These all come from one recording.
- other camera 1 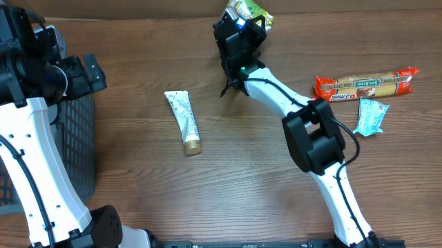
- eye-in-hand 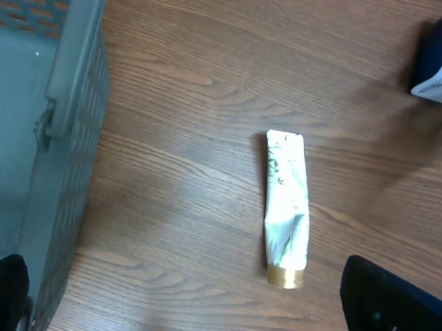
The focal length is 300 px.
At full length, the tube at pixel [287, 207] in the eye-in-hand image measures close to 0.211 m.
